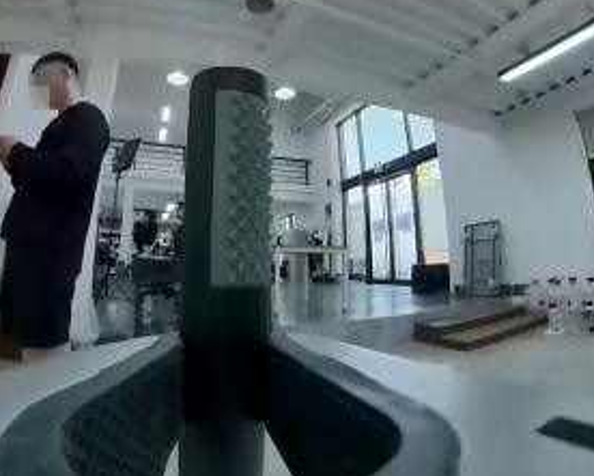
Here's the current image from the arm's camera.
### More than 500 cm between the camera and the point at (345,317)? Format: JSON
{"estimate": false}

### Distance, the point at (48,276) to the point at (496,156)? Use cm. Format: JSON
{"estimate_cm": 556.9}

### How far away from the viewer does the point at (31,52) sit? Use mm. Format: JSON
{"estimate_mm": 2022}

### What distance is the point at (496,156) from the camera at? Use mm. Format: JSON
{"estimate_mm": 4679}

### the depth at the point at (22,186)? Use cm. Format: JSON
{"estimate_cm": 94.1}

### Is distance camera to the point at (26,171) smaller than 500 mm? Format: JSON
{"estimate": false}

